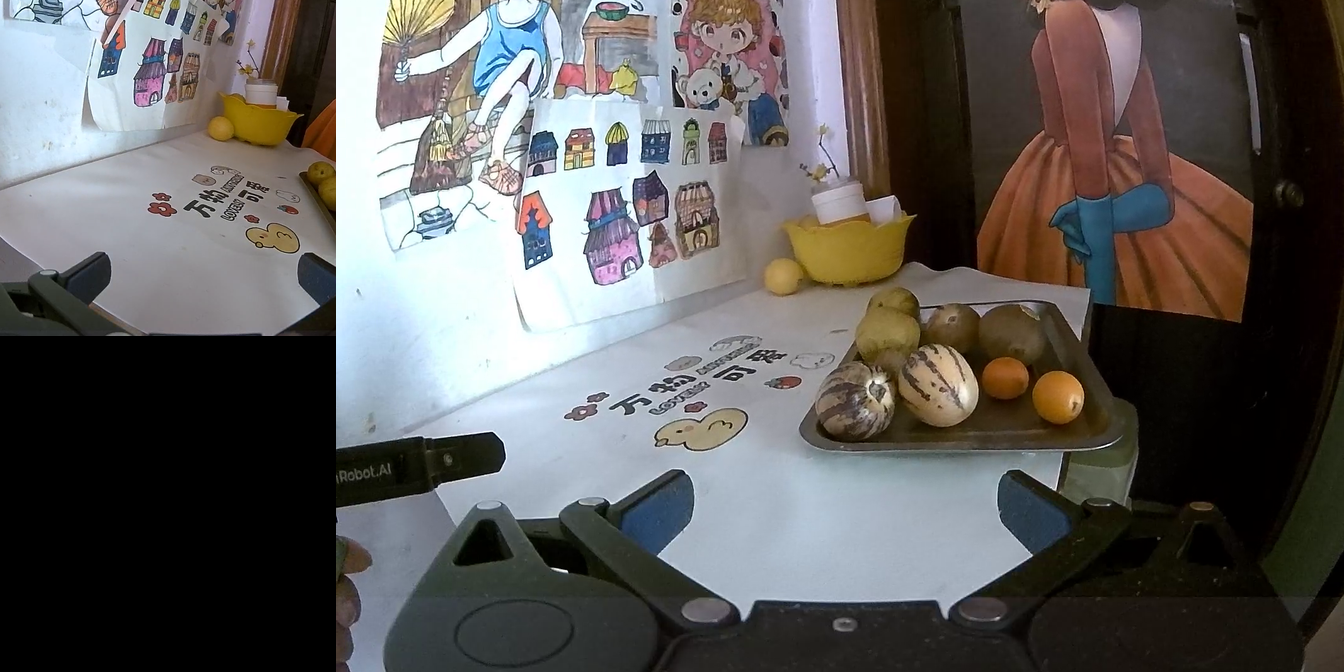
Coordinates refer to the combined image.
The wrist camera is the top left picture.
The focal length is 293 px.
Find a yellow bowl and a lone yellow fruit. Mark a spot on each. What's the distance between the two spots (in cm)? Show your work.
Yellow bowl: at (257, 121), depth ≈ 65.9 cm
Lone yellow fruit: at (220, 128), depth ≈ 65.4 cm
Offset in the image plane ≈ 8.7 cm
Depth offset = 65.9 − 65.4 = 0.5 cm
Total distance = √(offset in the image plane² + depth offset²) = √(8.7² + 0.5²) = 8.7 cm
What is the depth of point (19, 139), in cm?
26.0
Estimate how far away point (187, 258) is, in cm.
24.2
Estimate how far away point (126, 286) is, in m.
0.194
